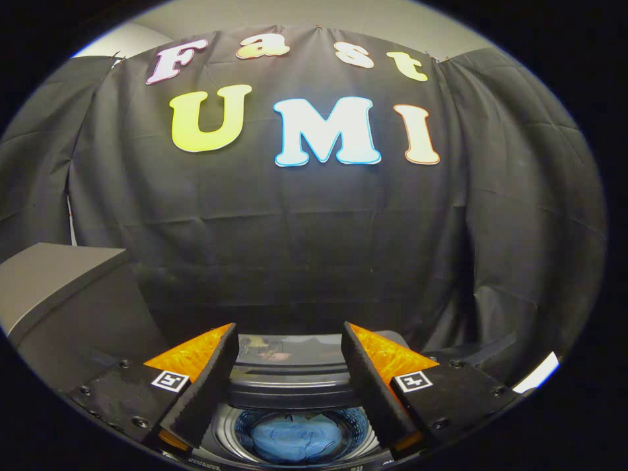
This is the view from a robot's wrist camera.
> Where along the depth axis is the spot at pixel column 212, row 162, counting from the camera? (in millimeters) No need to be exact. Just the number.
655
> Where along the depth axis is the spot at pixel column 146, row 125, counting from the camera? (in millimeters) No need to be exact. Just the number.
531
> Where along the depth axis is the spot at pixel column 288, row 113, counting from the camera? (in millimeters) No need to be exact. Just the number.
635
